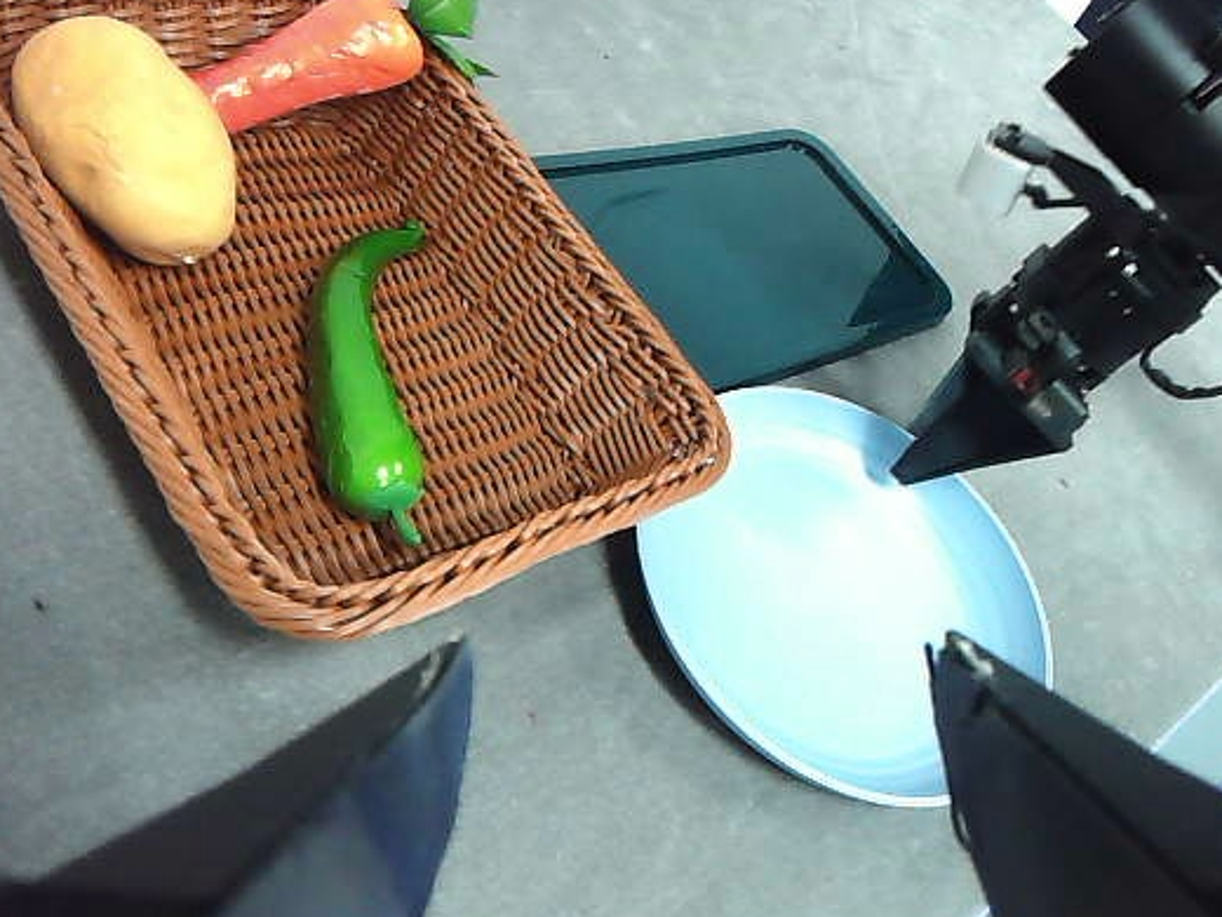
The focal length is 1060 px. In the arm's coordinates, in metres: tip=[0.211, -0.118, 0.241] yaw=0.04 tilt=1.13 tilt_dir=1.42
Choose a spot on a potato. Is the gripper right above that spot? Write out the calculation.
Potato: pixel (123, 137)
Spot straight below the gripper: below the picture
Error right in the picture ~ -0.150 m
Error up in the picture ~ 0.252 m
Picture right, in the arm's axes = (cos(yaw), sin(yaw)) = (cos(0.04), sin(0.04)) = (0.999, 0.040)
Picture up, in the arm's axes = (-sin(yaw), cos(yaw)) = (-0.040, 0.999)
Move = error right * picture right + error up * picture up = -0.150 * (0.999, 0.040) + 0.252 * (-0.040, 0.999) = (-0.160, 0.246) m
Goal = tip + move = (0.211, -0.118) + (-0.160, 0.246) = (0.051, 0.128) m
Distance to move = sqrt((-0.160)**2 + 0.246**2) = 0.293 m
Lined up (within 0.02 m)? 0.293 >= 0.02, so no
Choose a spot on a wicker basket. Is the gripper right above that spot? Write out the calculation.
Wicker basket: pixel (551, 339)
Spot straight below the gripper: below the picture
Error right in the picture ~ 0.008 m
Error up in the picture ~ 0.262 m
Picture right, in the arm's axes = (cos(yaw), sin(yaw)) = (cos(0.04), sin(0.04)) = (0.999, 0.040)
Picture up, in the arm's axes = (-sin(yaw), cos(yaw)) = (-0.040, 0.999)
Move = error right * picture right + error up * picture up = 0.008 * (0.999, 0.040) + 0.262 * (-0.040, 0.999) = (-0.002, 0.262) m
Goal = tip + move = (0.211, -0.118) + (-0.002, 0.262) = (0.209, 0.144) m
Distance to move = sqrt((-0.002)**2 + 0.262**2) = 0.262 m
Lined up (within 0.02 m)? 0.262 >= 0.02, so no
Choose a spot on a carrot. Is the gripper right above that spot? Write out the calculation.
Carrot: pixel (311, 57)
Spot straight below the gripper: below the picture
Error right in the picture ~ -0.110 m
Error up in the picture ~ 0.346 m
Picture right, in the arm's axes = (cos(yaw), sin(yaw)) = (cos(0.04), sin(0.04)) = (0.999, 0.040)
Picture up, in the arm's axes = (-sin(yaw), cos(yaw)) = (-0.040, 0.999)
Move = error right * picture right + error up * picture up = -0.110 * (0.999, 0.040) + 0.346 * (-0.040, 0.999) = (-0.124, 0.341) m
Goal = tip + move = (0.211, -0.118) + (-0.124, 0.341) = (0.087, 0.223) m
Distance to move = sqrt((-0.124)**2 + 0.341**2) = 0.363 m
Lined up (within 0.02 m)? 0.363 >= 0.02, so no
